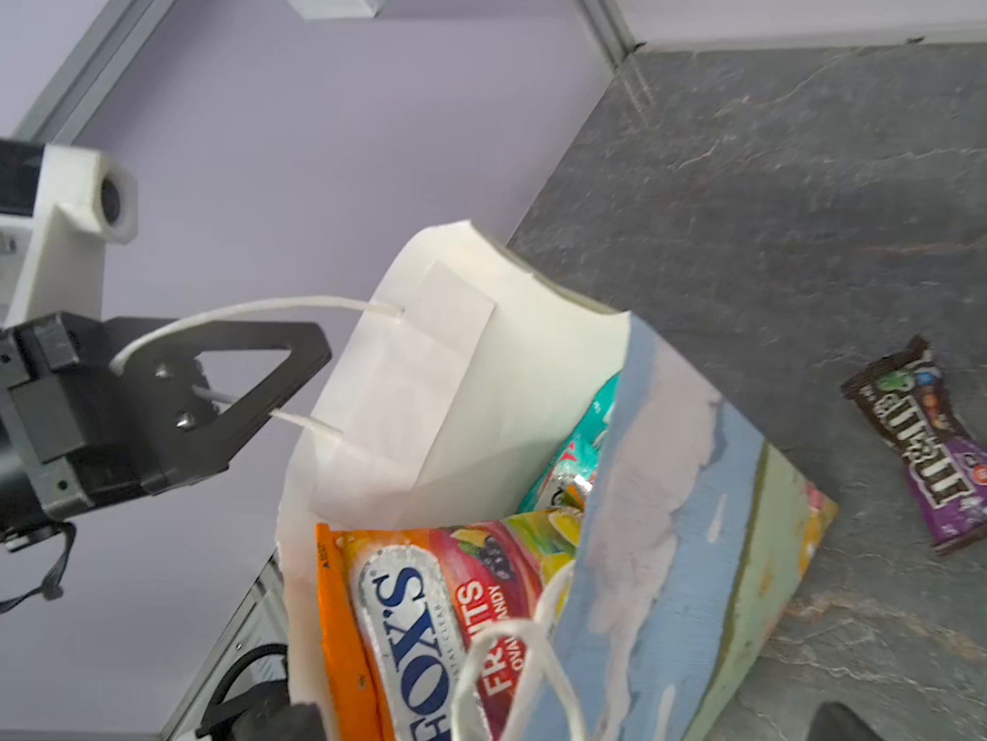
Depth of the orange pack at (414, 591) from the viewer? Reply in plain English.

Its depth is about 23.7 cm.

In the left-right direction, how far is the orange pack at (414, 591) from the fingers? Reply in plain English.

Close to 6.3 cm to the left.

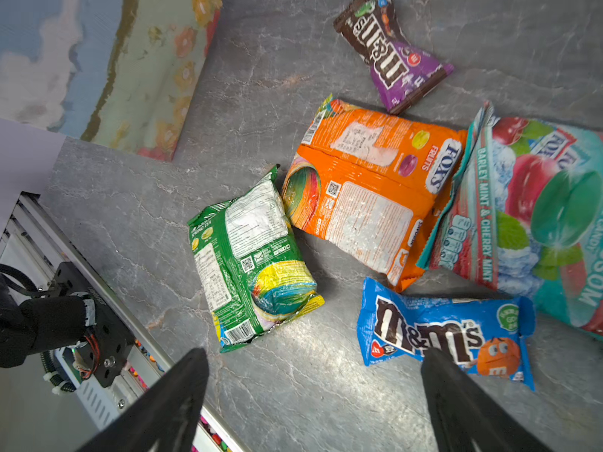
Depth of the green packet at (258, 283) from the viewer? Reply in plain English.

Its depth is about 23.5 cm.

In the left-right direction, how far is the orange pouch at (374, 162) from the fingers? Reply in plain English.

Close to 5.0 cm to the right.

